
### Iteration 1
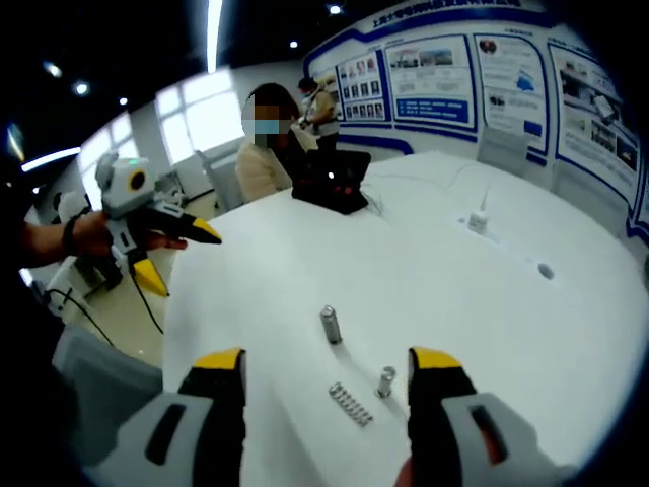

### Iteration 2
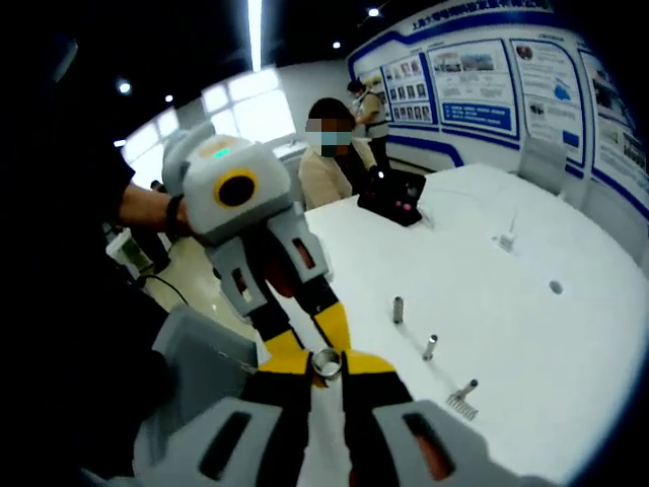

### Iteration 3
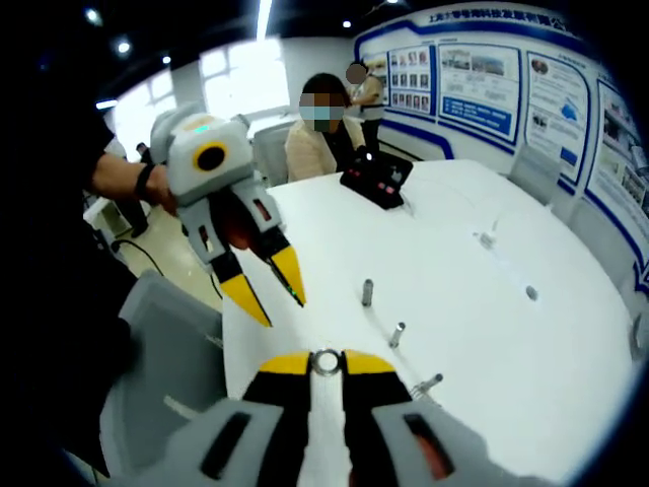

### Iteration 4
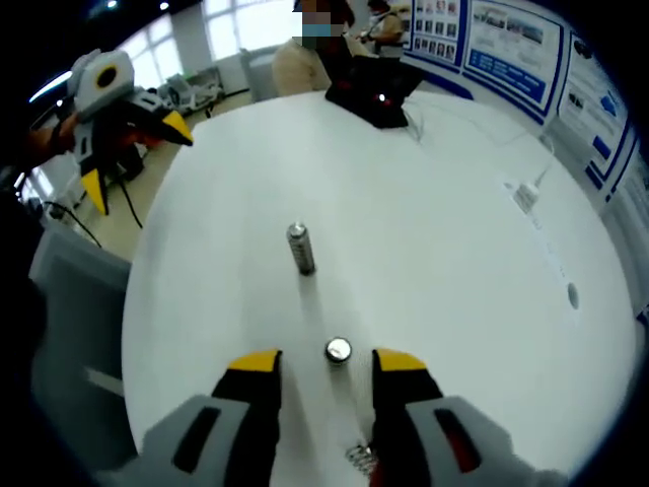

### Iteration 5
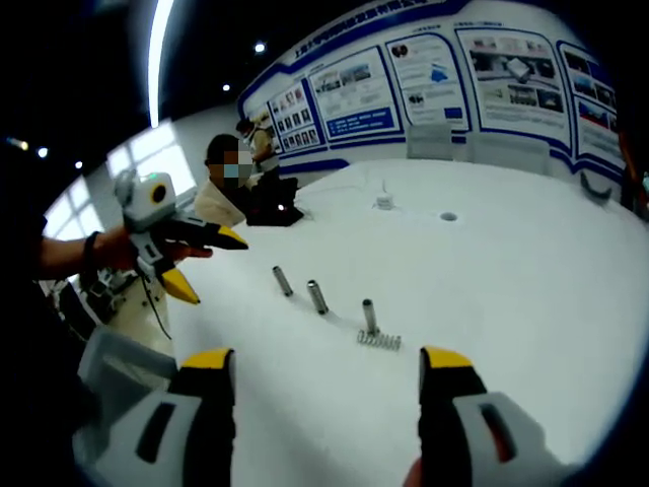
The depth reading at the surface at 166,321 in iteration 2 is 0.238m.
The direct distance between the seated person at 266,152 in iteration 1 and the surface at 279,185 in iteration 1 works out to 0.145m.
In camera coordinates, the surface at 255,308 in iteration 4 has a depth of 0.171m.
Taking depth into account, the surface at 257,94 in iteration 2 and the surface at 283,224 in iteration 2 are 4.530m apart.
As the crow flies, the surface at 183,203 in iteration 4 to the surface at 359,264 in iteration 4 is 0.260m.
